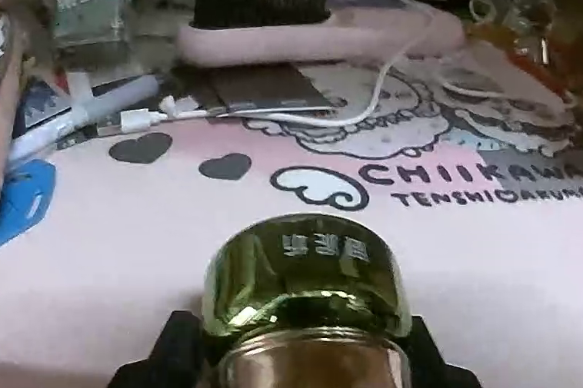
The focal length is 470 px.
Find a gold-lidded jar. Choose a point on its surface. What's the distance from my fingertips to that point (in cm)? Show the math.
Where the fingertips would meet: pixel (289, 329), depth ~ 13.1 cm
Gold-lidded jar: pixel (304, 300), depth ~ 9.3 cm
Forward = object depth - fingertip depth = 9.3 - 13.1 = -3.8 cm
Right of the fingertips ~ 0.3 cm
Down from the fingertips ~ -1.6 cm
Total distance = sqrt(forward**2 + right**2 + down**2) = sqrt((-3.8)**2 + 0.3**2 + (-1.6)**2) = 4.1 cm
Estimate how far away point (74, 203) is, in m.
0.175
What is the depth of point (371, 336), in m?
0.091
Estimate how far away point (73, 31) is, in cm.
25.7
